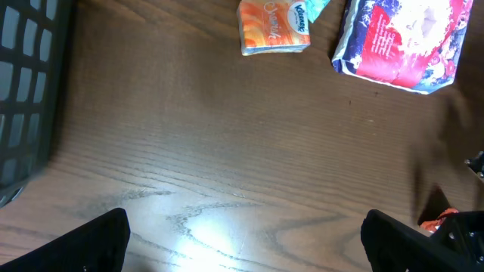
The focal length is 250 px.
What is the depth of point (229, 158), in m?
0.293
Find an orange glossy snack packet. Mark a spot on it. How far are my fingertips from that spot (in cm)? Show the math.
Where the fingertips would meet: pixel (241, 223), depth ~ 9.5 cm
Orange glossy snack packet: pixel (273, 20), depth ~ 25.6 cm
Forward = object depth - fingertip depth = 25.6 - 9.5 = 16.1 cm
Right of the fingertips ~ 3.2 cm
Down from the fingertips ~ -15.6 cm
Total distance = sqrt(forward**2 + right**2 + down**2) = sqrt(16.1**2 + 3.2**2 + (-15.6)**2) = 22.6 cm
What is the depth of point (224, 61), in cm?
28.2
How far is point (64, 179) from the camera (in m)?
0.270
